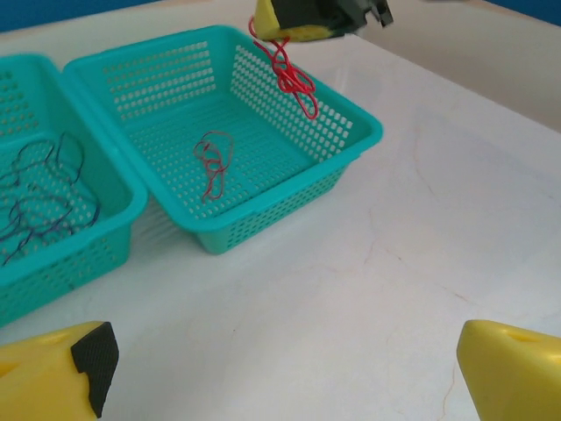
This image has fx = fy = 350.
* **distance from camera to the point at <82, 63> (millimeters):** 447
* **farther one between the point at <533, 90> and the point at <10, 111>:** point at <533, 90>
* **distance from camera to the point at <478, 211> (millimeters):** 464
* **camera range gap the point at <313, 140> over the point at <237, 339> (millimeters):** 145
